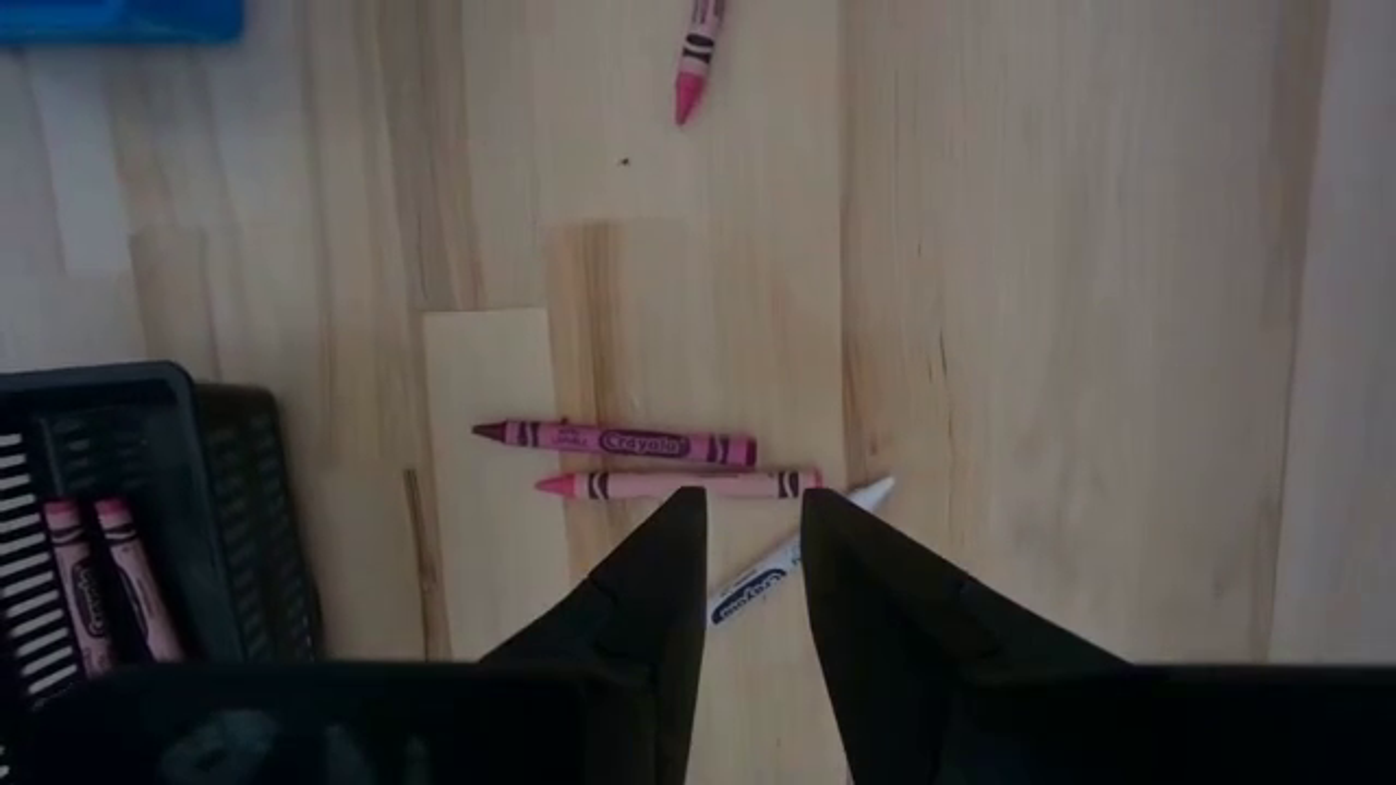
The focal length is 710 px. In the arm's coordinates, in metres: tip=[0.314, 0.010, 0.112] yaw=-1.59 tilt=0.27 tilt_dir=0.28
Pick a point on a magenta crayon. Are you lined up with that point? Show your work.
Magenta crayon: at (701, 448)
Spot straight below the gripper: (767, 426)
Gap right in the picture ≈ -0.021 m
Gap up in the picture ≈ -0.006 m
Picture right, in the arm's axes = (cos(yaw), sin(yaw)) = (cos(-1.59), sin(-1.59)) = (-0.019, -1.000)
Picture up, in the arm's axes = (-sin(yaw), cos(yaw)) = (1.000, -0.019)
Move = gap right × picture right + gap up × picture up = -0.021 × (-0.019, -1.000) + (-0.006) × (1.000, -0.019) = (-0.006, 0.021) m
New position = tip + move = (0.314, 0.010) + (-0.006, 0.021) = (0.308, 0.031) m
Distance to move = √((-0.006)² + 0.021²) = 0.022 m
Lined up (within 0.02 m)? 0.022 ≥ 0.02, so no
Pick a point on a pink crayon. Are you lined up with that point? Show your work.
Pink crayon: at (594, 482)
Spot straight below the gripper: (767, 426)
Gap right in the picture ≈ -0.056 m
Gap up in the picture ≈ -0.017 m
Picture right, in the arm's axes = (cos(yaw), sin(yaw)) = (cos(-1.59), sin(-1.59)) = (-0.019, -1.000)
Picture up, in the arm's axes = (-sin(yaw), cos(yaw)) = (1.000, -0.019)
Move = gap right × picture right + gap up × picture up = -0.056 × (-0.019, -1.000) + (-0.017) × (1.000, -0.019) = (-0.016, 0.056) m
New position = tip + move = (0.314, 0.010) + (-0.016, 0.056) = (0.298, 0.066) m
Distance to move = √((-0.016)² + 0.056²) = 0.058 m
Lined up (within 0.02 m)? 0.058 ≥ 0.02, so no
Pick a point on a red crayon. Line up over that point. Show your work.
Red crayon: at (705, 44)
Spot straight below the gripper: (767, 426)
Gap right in the picture ≈ -0.017 m
Gap up in the picture ≈ 0.114 m
Picture right, in the arm's axes = (cos(yaw), sin(yaw)) = (cos(-1.59), sin(-1.59)) = (-0.019, -1.000)
Picture up, in the arm's axes = (-sin(yaw), cos(yaw)) = (1.000, -0.019)
Move = gap right × picture right + gap up × picture up = -0.017 × (-0.019, -1.000) + 0.114 × (1.000, -0.019) = (0.114, 0.015) m
New position = tip + move = (0.314, 0.010) + (0.114, 0.015) = (0.428, 0.025) m
Distance to move = √(0.114² + 0.015²) = 0.115 m
Lined up before the move (within 0.02 m)? 0.115 ≥ 0.02, so no
